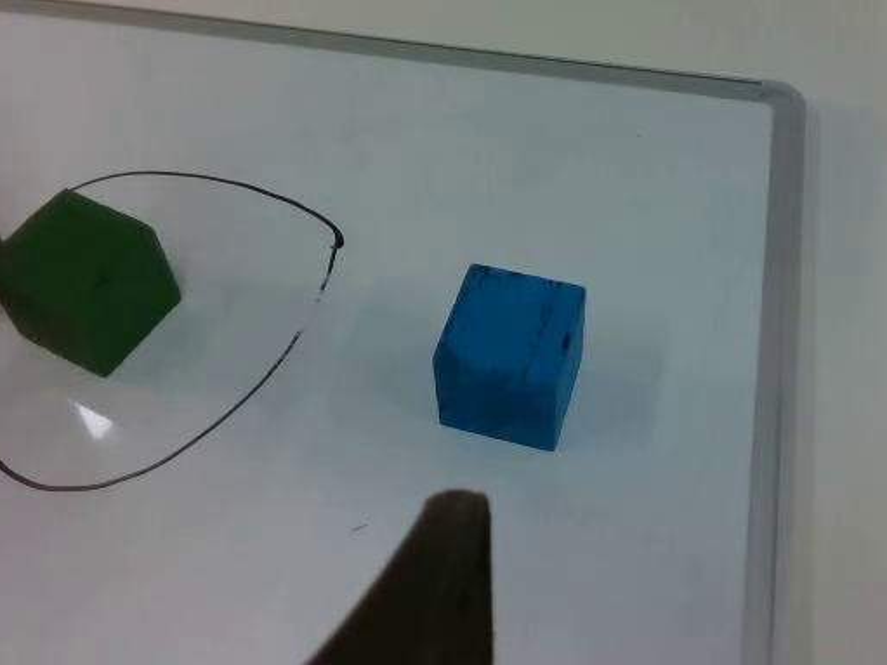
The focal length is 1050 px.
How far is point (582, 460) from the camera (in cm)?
42.0
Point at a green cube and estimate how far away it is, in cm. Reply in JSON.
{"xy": [94, 276], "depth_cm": 41.8}
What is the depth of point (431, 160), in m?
0.530
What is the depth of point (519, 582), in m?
0.388
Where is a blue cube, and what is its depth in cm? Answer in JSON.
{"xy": [509, 358], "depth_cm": 39.2}
